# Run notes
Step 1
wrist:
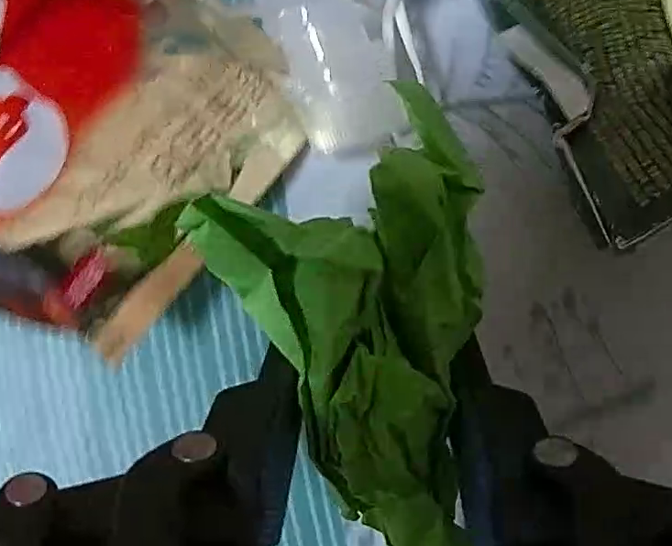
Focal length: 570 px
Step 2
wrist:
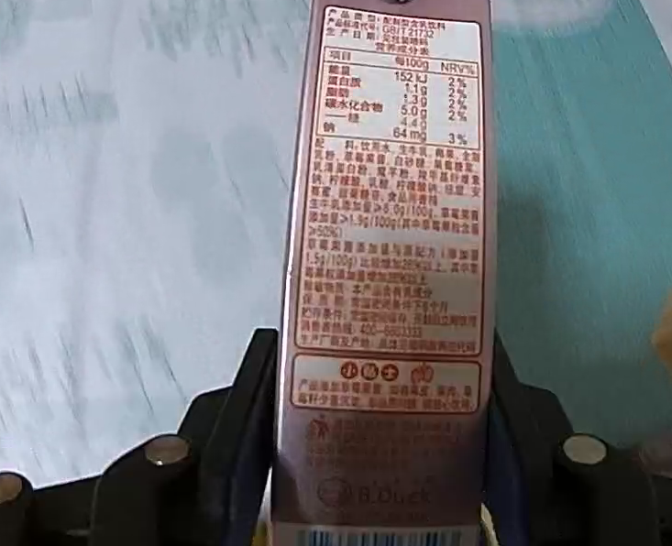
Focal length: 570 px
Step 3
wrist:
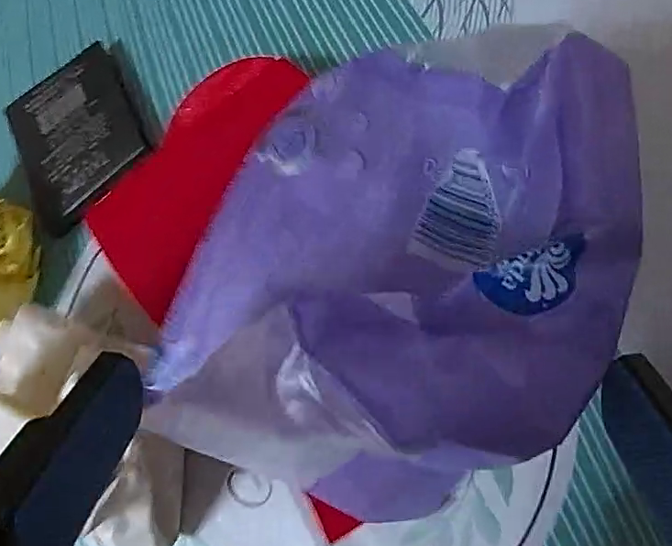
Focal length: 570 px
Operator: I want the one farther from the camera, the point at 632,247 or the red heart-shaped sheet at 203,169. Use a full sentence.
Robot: Of the point at 632,247 and the red heart-shaped sheet at 203,169, the more remote from the camera is the red heart-shaped sheet at 203,169.
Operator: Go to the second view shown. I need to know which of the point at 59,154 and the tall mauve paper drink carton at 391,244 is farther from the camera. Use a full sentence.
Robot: Checking the point at 59,154 against the tall mauve paper drink carton at 391,244, the farther from the camera turns out to be the point at 59,154.
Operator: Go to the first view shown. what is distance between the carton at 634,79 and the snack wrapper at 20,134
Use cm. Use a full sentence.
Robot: The distance from the carton at 634,79 to the snack wrapper at 20,134 is 15.1 cm.
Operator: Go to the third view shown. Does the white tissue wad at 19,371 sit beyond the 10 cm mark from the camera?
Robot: Yes
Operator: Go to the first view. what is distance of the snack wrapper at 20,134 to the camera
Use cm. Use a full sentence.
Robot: Measured from the camera, the snack wrapper at 20,134 is 10.7 cm away.
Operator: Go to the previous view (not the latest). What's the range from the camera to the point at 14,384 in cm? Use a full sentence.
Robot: Relative to the camera, the point at 14,384 sits at a depth of 22.1 cm.
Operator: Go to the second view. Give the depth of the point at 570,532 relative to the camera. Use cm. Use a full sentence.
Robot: Seen from the camera, the point at 570,532 lies at a depth of 6.2 cm.
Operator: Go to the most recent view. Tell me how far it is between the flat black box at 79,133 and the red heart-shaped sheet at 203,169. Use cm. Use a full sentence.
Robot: The 3D distance between the flat black box at 79,133 and the red heart-shaped sheet at 203,169 comes to 8.1 cm.
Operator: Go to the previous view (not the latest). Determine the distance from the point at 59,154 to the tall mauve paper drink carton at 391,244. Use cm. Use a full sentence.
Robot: The direct distance between the point at 59,154 and the tall mauve paper drink carton at 391,244 works out to 23.3 cm.
